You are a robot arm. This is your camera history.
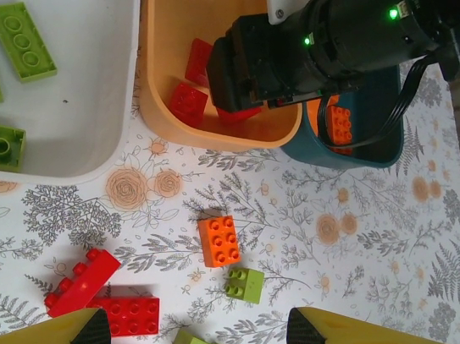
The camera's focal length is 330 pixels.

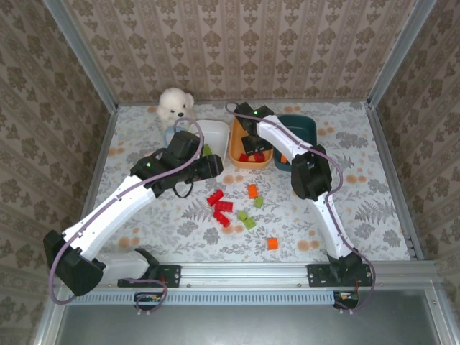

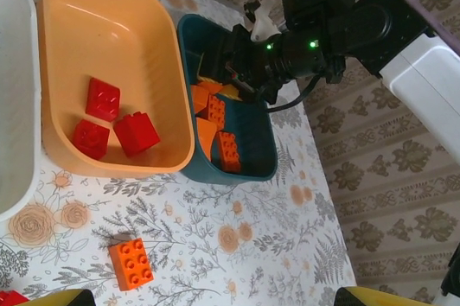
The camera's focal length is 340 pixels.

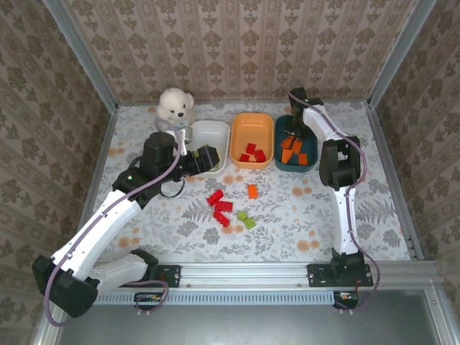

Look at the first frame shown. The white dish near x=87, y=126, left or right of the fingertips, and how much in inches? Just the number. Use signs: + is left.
3.8
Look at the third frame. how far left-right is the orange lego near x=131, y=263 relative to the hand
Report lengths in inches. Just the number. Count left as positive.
3.2
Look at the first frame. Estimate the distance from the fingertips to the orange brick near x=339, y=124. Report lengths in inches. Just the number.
16.1
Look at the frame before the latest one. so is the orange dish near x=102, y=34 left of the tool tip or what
yes
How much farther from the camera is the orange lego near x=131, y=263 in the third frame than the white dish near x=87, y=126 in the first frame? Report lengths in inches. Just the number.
1.9
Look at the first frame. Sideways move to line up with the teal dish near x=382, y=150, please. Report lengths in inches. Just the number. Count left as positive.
-9.3
